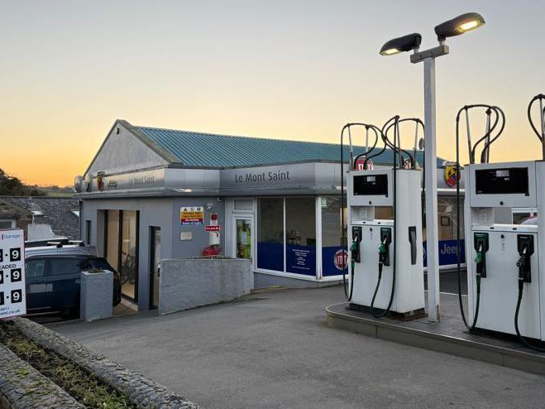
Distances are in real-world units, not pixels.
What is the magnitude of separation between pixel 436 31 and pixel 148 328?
726cm

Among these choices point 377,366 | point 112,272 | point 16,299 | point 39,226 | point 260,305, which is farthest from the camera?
point 39,226

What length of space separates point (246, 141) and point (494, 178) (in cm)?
1648

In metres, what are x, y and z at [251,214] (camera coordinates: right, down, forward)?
(-0.60, 0.30, 14.22)

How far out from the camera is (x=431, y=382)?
524cm

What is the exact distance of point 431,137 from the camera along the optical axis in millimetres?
6970

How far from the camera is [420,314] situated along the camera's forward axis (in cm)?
741

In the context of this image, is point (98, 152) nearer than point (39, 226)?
Yes

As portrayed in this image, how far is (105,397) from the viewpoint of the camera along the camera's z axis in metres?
4.04

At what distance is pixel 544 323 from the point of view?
5.48 m

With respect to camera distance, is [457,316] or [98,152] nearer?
[457,316]

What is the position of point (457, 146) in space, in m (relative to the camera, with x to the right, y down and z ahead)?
(2.42, -0.75, 6.31)

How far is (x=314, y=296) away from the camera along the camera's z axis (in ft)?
36.7

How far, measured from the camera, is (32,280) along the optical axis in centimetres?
1213

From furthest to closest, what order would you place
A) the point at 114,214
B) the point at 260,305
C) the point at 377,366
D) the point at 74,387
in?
1. the point at 114,214
2. the point at 260,305
3. the point at 377,366
4. the point at 74,387

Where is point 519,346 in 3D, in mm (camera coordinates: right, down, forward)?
(2918, 1674, 5689)

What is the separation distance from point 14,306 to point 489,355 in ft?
21.8

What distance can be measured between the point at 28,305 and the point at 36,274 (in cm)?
78

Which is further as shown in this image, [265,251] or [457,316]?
[265,251]

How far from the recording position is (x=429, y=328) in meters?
6.68

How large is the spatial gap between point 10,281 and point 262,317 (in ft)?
14.2

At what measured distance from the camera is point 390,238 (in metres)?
7.21

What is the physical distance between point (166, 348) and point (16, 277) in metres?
2.49
